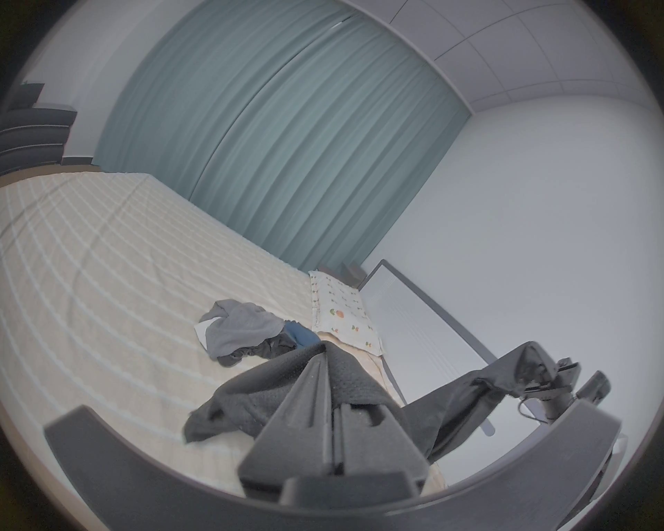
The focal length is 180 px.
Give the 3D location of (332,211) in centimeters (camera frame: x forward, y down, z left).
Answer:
(156.4, -48.1, -1.3)

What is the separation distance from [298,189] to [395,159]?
94.1cm

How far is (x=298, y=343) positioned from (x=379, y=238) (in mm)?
1426

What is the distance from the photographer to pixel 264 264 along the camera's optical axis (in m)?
1.074

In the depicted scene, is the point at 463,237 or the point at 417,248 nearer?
the point at 463,237

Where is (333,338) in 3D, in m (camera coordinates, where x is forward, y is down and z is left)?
(0.854, 0.371, -0.014)

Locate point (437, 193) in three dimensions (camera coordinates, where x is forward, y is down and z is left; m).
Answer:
(1.332, -0.611, -0.916)

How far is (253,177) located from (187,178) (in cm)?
61.5

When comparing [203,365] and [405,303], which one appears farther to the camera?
[405,303]

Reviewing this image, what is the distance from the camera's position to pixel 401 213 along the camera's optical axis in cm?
167.6

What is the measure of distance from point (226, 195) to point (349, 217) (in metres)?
1.115

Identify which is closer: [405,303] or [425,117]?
[405,303]

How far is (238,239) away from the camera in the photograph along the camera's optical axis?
44.50 inches

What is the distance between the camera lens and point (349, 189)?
1.516 m

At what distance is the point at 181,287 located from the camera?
492mm

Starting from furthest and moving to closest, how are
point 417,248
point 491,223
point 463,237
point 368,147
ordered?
point 368,147
point 417,248
point 463,237
point 491,223

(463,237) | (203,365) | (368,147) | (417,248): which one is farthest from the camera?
(368,147)

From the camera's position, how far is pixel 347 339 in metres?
0.870

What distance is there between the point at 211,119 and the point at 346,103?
1.168 meters

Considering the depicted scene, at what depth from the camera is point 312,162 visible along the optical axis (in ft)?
4.519

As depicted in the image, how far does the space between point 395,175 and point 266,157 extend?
1165 millimetres

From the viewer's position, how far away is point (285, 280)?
1.085 m

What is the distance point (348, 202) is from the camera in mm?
1579
